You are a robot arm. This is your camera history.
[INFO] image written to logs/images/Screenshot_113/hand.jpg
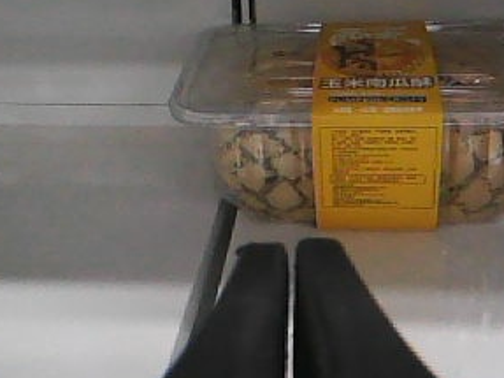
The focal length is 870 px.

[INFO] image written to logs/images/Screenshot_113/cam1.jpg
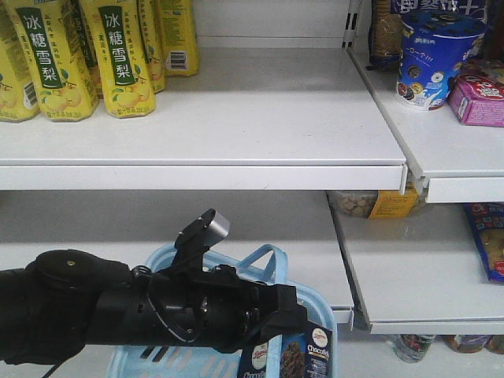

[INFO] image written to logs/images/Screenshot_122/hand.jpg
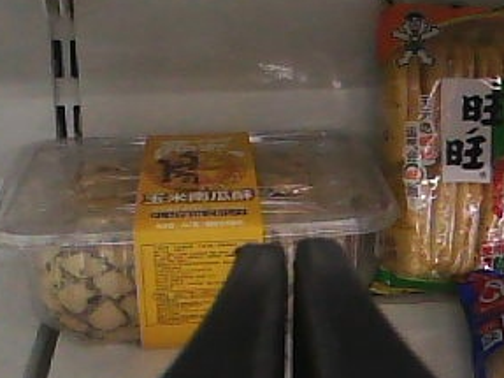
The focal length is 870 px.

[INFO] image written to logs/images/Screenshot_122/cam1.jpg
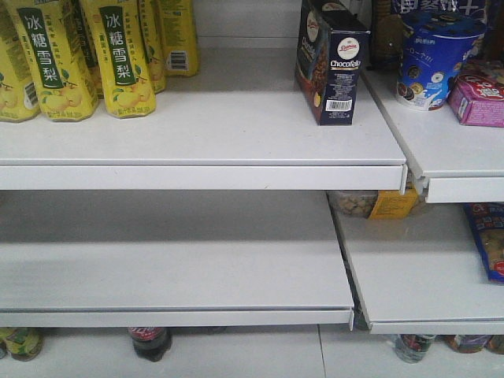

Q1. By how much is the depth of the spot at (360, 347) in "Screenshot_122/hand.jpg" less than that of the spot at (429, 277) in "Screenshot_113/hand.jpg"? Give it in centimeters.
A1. 40.1 cm

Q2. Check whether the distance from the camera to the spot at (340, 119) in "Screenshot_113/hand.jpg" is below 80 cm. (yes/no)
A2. yes

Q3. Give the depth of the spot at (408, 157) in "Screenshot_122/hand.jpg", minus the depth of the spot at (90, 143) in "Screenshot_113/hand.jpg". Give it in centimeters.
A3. -9.5 cm

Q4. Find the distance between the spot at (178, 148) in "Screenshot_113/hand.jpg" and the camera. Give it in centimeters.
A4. 65.4 cm

